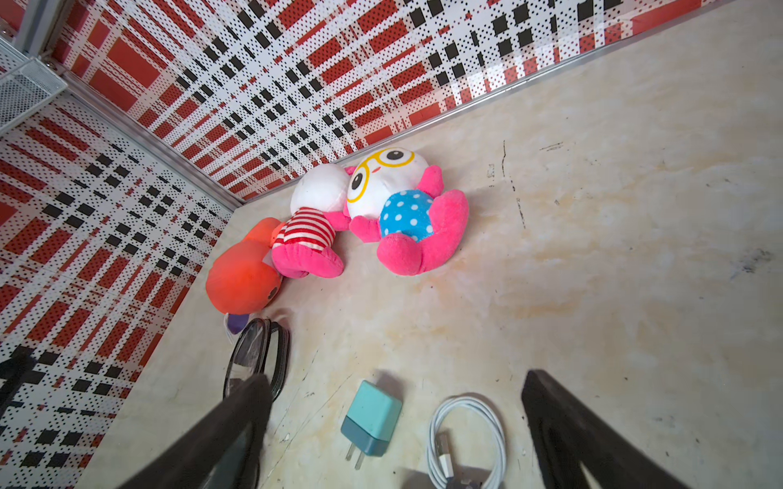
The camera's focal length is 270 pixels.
[request] For the teal cube plug adapter, what's the left/right correction for the gripper? Use cm. Roughly is fine. Format: JSON Use signs: + is right.
[reply] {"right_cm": -2}
[request] What's the sideways correction so the jaws line up with the orange plush? Use cm. Roughly is fine. Format: JSON Positive means right.
[reply] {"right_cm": -22}
[request] would 20 centimeters of forward travel leave the gripper short of the teal cube plug adapter
Format: JSON
[reply] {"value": false}
[request] Tell me whether the jaws would still fall short of the orange plush once pushed 10 centimeters along their axis. Format: JSON
[reply] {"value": true}
[request] How much do I need to move up or down, in my own frame, to center the gripper on the teal cube plug adapter? Use cm. Roughly is fine. Format: JSON Use signs: + is up.
[reply] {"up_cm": -15}
